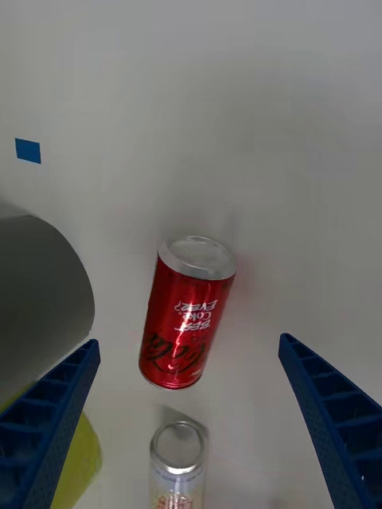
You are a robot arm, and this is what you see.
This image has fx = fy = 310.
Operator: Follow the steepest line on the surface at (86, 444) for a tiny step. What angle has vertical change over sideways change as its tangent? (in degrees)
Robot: 90 deg
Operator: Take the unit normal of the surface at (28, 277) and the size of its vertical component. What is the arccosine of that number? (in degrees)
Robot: 85 deg
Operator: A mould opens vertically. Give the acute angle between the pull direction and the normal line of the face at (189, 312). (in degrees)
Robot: 30 deg
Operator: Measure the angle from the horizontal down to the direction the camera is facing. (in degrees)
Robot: 54 deg
